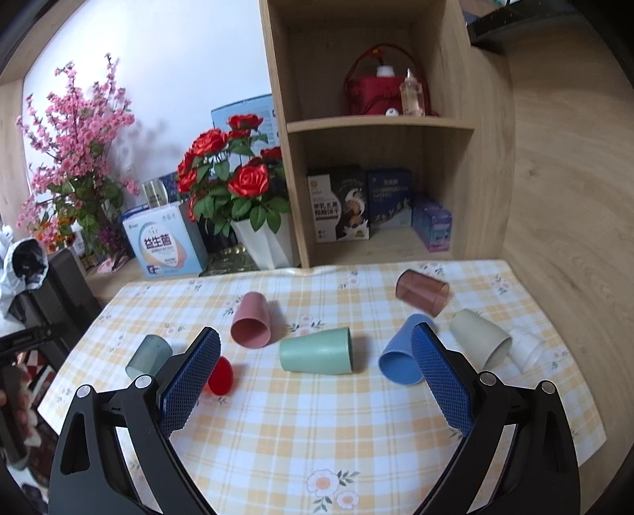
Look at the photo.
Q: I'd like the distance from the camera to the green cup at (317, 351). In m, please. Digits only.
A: 0.328
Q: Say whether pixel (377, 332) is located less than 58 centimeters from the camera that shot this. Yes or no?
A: Yes
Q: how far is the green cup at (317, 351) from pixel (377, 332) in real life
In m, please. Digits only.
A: 0.138
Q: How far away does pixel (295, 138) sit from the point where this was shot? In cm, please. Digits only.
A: 54.5
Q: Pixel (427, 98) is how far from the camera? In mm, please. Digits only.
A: 569
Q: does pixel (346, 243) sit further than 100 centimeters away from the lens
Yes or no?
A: No
